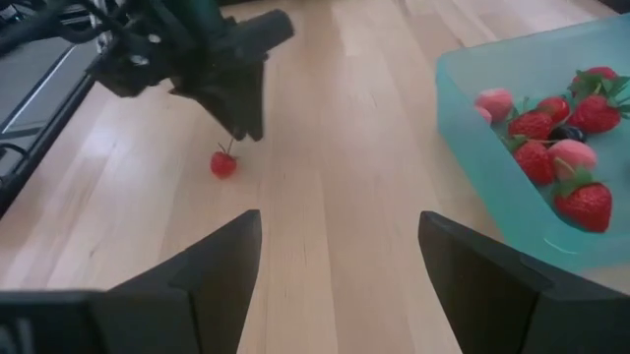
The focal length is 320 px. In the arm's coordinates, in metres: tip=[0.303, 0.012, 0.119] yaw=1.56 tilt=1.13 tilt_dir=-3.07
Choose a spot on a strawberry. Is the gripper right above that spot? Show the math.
Strawberry: at (533, 126)
Where the gripper would land: (364, 342)
Gap right in the picture ≈ 0.155 m
Gap up in the picture ≈ 0.150 m
Picture right, in the arm's axes = (cos(yaw), sin(yaw)) = (cos(1.56), sin(1.56)) = (0.011, 1.000)
Picture up, in the arm's axes = (-sin(yaw), cos(yaw)) = (-1.000, 0.011)
Move = gap right × picture right + gap up × picture up = 0.155 × (0.011, 1.000) + 0.150 × (-1.000, 0.011) = (-0.148, 0.157) m
Target = tip + move = (0.303, 0.012) + (-0.148, 0.157) = (0.155, 0.169) m
Length of the move = √((-0.148)² + 0.157²) = 0.216 m
Lined up (within 0.02 m)? 0.216 ≥ 0.02, so no
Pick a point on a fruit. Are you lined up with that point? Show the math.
Fruit: at (493, 99)
Where the gripper would land: (364, 342)
Gap right in the picture ≈ 0.138 m
Gap up in the picture ≈ 0.189 m
Picture right, in the arm's axes = (cos(yaw), sin(yaw)) = (cos(1.56), sin(1.56)) = (0.011, 1.000)
Picture up, in the arm's axes = (-sin(yaw), cos(yaw)) = (-1.000, 0.011)
Move = gap right × picture right + gap up × picture up = 0.138 × (0.011, 1.000) + 0.189 × (-1.000, 0.011) = (-0.187, 0.140) m
Target = tip + move = (0.303, 0.012) + (-0.187, 0.140) = (0.116, 0.152) m
Length of the move = √((-0.187)² + 0.140²) = 0.234 m
Lined up (within 0.02 m)? 0.234 ≥ 0.02, so no
